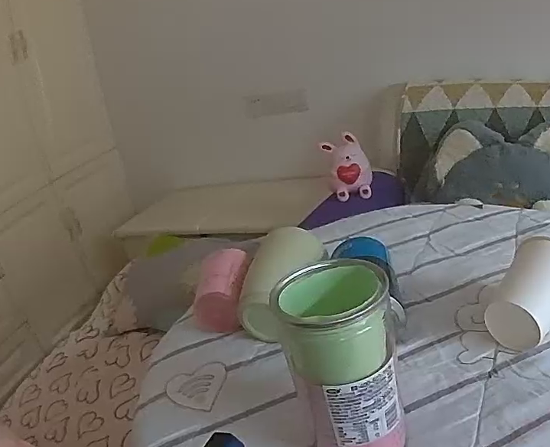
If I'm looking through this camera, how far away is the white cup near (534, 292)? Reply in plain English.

The estimated depth of the white cup near (534, 292) from the camera is 33 cm.

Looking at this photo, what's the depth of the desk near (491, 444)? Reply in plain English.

The range from the camera to the desk near (491, 444) is 26 cm.

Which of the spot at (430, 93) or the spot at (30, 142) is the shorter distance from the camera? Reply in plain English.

Of the spot at (30, 142) and the spot at (430, 93), the one nearer the lens is the spot at (430, 93).

